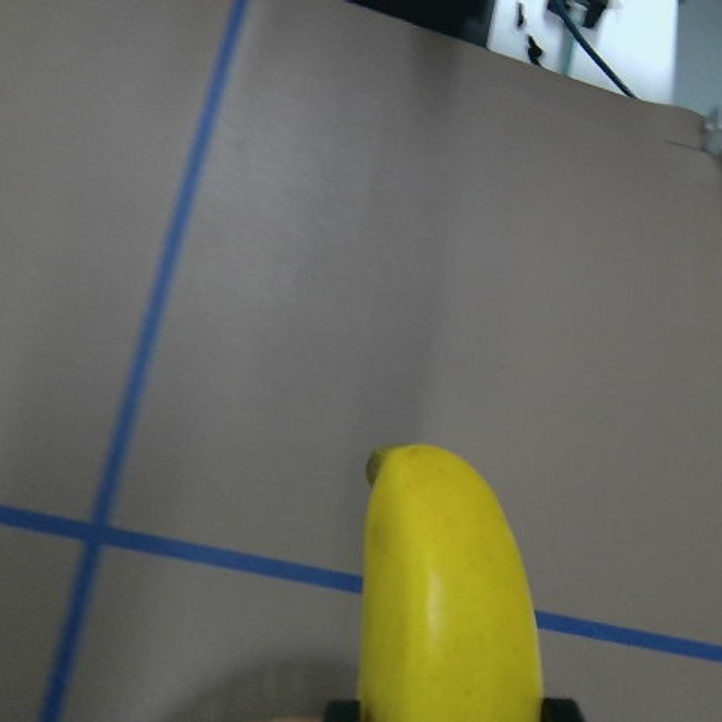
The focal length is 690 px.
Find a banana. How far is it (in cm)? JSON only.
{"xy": [452, 653], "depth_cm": 14.5}
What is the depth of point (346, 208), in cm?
46.1
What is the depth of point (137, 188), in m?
0.423
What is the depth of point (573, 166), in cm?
52.5
